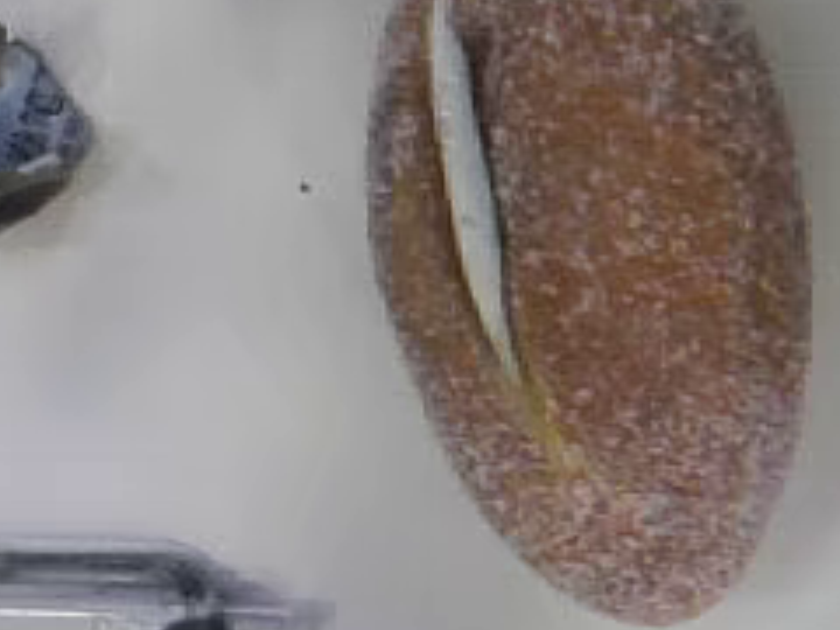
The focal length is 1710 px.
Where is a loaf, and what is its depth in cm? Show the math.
Location: (628, 456)
Opposite edges: (378, 282), (802, 207)
Span in the image = sqrt((802 - 378)^2 + (282 - 207)^2) = 431 px
Real span ≈ 6.1 cm
Depth = focal length * real span / span in the image = 1710 * 6.1 / 431 = 24.2 cm
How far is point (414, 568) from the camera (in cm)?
28.7
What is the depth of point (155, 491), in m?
0.286
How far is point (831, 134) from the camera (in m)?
0.291
